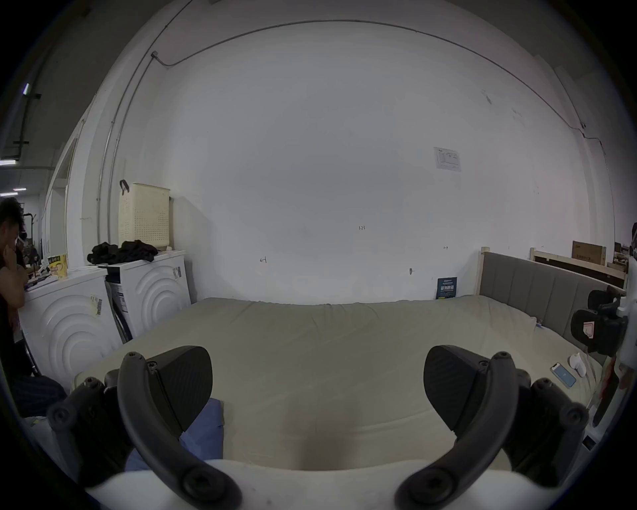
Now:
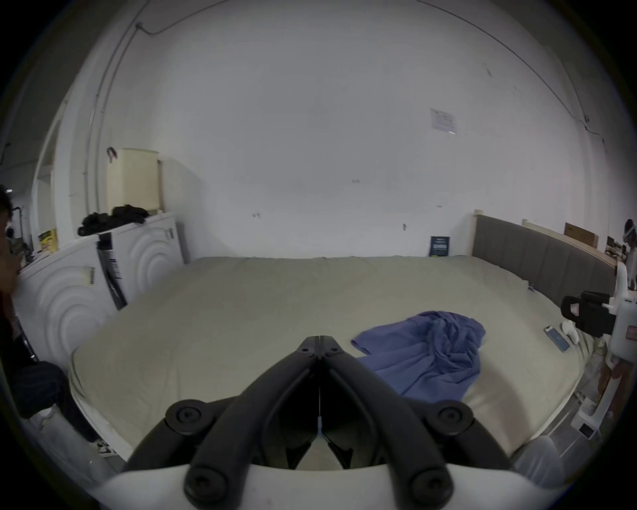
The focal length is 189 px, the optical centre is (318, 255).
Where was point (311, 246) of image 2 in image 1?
[317, 293]
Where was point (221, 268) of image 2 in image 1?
[227, 312]
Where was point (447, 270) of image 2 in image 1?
[453, 312]
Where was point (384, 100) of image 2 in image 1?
[387, 142]
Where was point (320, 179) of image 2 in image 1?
[325, 225]
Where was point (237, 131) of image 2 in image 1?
[244, 175]
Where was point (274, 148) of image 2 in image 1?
[280, 194]
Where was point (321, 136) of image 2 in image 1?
[326, 183]
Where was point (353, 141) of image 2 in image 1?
[358, 187]
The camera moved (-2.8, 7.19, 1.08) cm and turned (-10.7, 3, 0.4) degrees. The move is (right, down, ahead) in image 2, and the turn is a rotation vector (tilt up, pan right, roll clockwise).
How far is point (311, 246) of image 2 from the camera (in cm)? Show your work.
Match in image 1: (317, 293)
Lens distortion: small
Without the rotation = (317, 293) rotated by (10.7, -3, -0.4) degrees = (307, 257)
Disparity in y = 257 − 246 = 11 px
Pixels from centre = 257 − 255 = 2 px
Depth = (focal length × move down − pixels from centre × move ahead) / disparity = (189 × 7.19 − 2 × 1.08) / 11 = (1358.91 − 2.16) / 11 = 1356.75 / 11 = 123.3 cm
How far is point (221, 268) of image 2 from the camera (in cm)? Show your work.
Match in image 1: (227, 312)
Lens distortion: too large to triangulate
Depth by eye ≈ 97.6 cm
